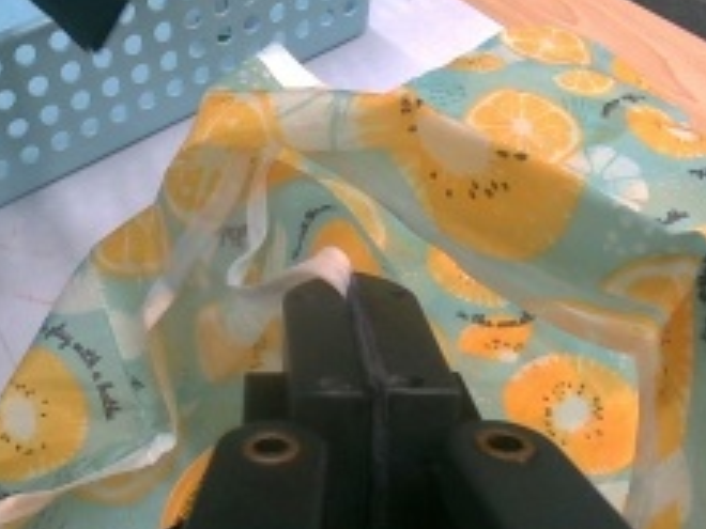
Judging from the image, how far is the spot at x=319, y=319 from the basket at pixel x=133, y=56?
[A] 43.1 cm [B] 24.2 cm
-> B
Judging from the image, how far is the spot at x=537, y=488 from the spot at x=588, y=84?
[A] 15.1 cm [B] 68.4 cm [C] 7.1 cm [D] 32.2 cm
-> D
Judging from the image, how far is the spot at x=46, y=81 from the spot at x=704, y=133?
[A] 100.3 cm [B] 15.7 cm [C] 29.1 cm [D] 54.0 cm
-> C
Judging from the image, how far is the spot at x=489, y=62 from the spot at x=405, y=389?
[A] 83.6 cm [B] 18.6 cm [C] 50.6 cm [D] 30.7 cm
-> D
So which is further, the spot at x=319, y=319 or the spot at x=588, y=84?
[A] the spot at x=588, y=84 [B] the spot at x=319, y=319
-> A
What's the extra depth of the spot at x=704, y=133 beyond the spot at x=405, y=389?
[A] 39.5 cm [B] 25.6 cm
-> B
